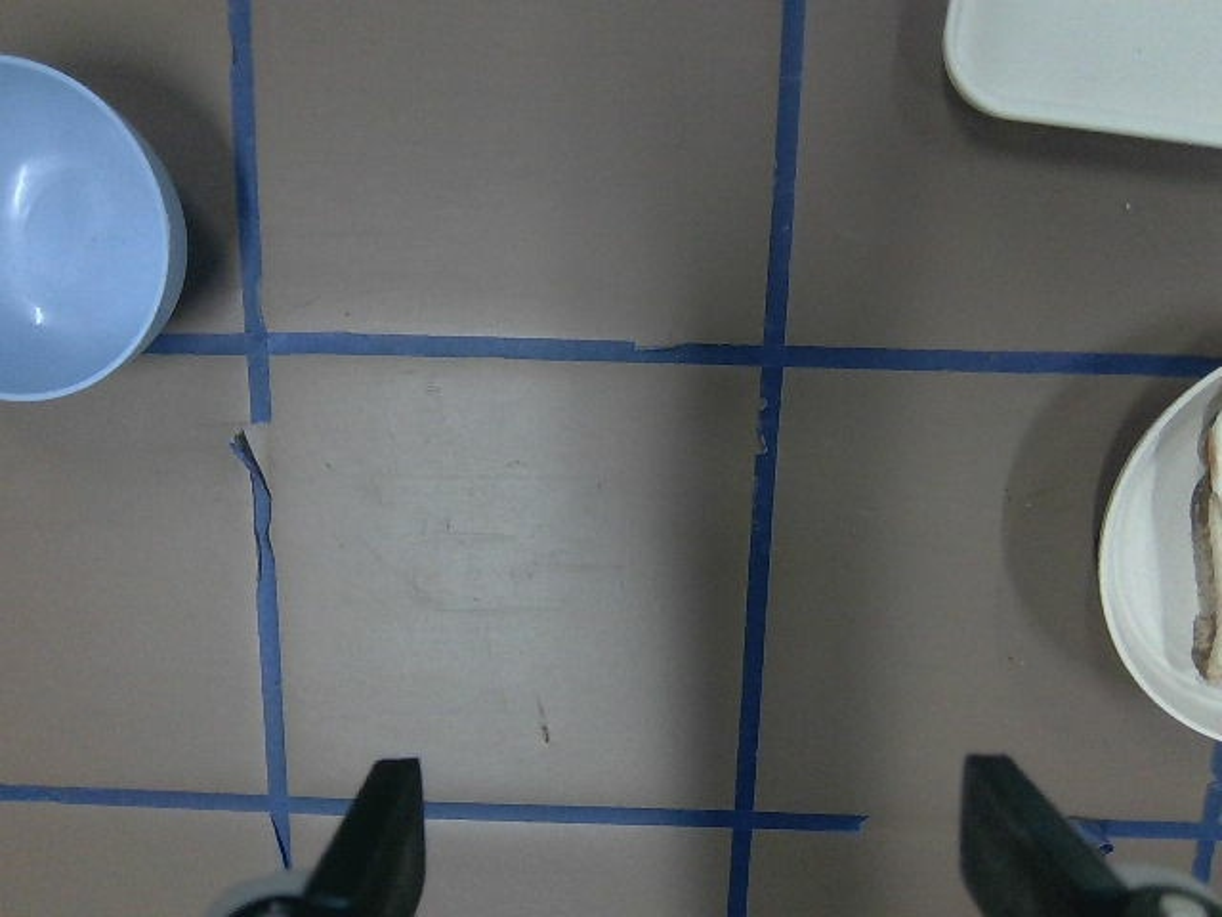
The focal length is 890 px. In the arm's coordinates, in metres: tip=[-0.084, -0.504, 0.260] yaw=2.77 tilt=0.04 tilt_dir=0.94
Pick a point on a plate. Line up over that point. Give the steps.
Plate: pixel (1148, 568)
Where the gripper would land: (650, 497)
Error right in the image: about 0.239 m
Error up in the image: about -0.039 m
Image right, in the arm's axes = (cos(yaw), sin(yaw)) = (cos(2.77), sin(2.77)) = (-0.932, 0.363)
Image up, in the arm's axes = (-sin(yaw), cos(yaw)) = (-0.363, -0.932)
Move = error right * image right + error up * image up = 0.239 * (-0.932, 0.363) + (-0.039) * (-0.363, -0.932) = (-0.209, 0.123) m
New position = tip + move = (-0.084, -0.504) + (-0.209, 0.123) = (-0.293, -0.381) m
Length of the move = sqrt((-0.209)^2 + 0.123^2) = 0.243 m
Lined up before the move (within 0.02 m)? 0.243 >= 0.02, so no
